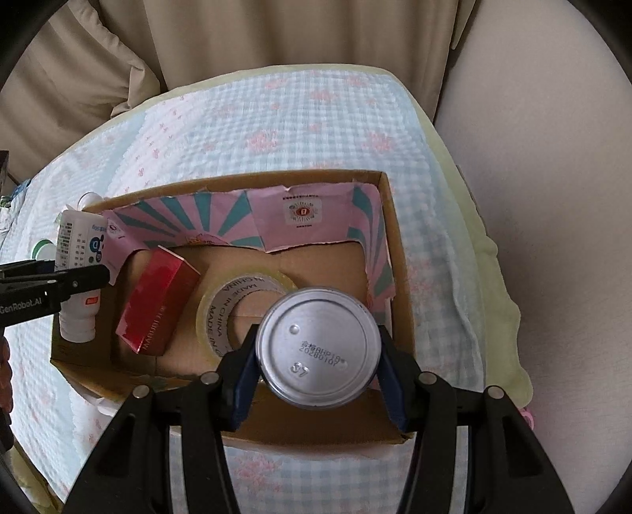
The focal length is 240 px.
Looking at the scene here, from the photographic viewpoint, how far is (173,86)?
450 mm

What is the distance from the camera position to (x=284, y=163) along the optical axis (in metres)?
0.275

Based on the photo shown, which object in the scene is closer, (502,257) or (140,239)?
(140,239)

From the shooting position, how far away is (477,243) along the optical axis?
247 mm

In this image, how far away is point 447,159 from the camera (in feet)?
0.982

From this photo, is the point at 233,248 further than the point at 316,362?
Yes

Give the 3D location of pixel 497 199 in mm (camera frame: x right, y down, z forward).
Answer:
(361, -141, 372)

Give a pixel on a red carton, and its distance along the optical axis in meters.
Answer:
(158, 301), 0.182 meters

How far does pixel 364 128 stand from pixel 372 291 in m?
0.246

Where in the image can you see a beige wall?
(533,198)

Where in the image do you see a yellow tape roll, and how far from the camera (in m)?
[233,301], 0.209 m

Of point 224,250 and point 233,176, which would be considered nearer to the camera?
point 233,176

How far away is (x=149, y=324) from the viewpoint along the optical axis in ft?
0.571

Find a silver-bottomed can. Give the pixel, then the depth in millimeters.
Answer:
(318, 348), 94 millimeters

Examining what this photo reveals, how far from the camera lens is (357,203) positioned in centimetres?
17.2

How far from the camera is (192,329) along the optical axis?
0.673 feet

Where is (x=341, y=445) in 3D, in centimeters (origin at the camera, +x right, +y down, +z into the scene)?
(1.1, 8.1, 9.0)

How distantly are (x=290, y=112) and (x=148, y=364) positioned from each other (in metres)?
0.387

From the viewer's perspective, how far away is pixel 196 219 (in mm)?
188

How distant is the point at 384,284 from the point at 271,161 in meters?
0.220

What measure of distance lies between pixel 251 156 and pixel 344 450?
319 millimetres
